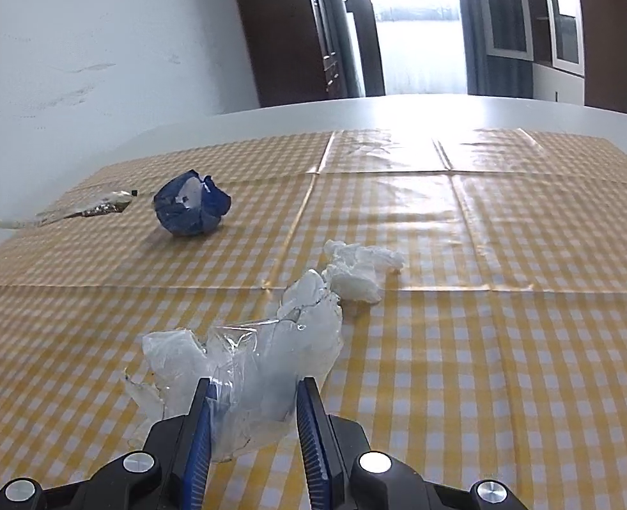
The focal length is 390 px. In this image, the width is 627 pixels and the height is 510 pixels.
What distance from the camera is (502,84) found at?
278.8cm

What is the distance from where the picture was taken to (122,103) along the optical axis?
3.722 feet

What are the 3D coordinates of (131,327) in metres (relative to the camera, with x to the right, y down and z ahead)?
(-0.163, 0.064, 0.322)

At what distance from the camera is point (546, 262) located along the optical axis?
0.330m

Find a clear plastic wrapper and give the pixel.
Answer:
(2, 215)

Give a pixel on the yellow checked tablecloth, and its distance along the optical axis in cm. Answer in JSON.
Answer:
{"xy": [546, 350], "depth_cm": 24.6}

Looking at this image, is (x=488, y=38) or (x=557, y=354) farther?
(x=488, y=38)

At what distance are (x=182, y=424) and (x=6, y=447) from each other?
26.5 cm

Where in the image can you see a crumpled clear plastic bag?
[258,343]

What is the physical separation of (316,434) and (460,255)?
1.008 ft

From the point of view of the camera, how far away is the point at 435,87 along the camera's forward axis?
3235 millimetres

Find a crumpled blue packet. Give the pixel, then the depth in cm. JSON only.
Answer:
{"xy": [189, 203], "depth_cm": 41.4}

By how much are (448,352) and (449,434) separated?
6.6 centimetres

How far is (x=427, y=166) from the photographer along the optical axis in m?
0.553

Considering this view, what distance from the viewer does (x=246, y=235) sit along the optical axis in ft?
1.436

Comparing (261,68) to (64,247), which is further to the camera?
(261,68)

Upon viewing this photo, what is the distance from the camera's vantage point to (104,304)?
36.0 centimetres

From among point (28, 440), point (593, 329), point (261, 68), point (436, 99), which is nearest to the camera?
point (28, 440)

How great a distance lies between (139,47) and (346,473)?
5.022ft

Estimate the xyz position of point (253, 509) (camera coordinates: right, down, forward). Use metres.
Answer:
(-0.029, 0.136, 0.178)

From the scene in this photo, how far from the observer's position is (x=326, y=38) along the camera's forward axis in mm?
2300

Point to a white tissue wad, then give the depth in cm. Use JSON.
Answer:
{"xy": [360, 267], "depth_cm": 31.3}
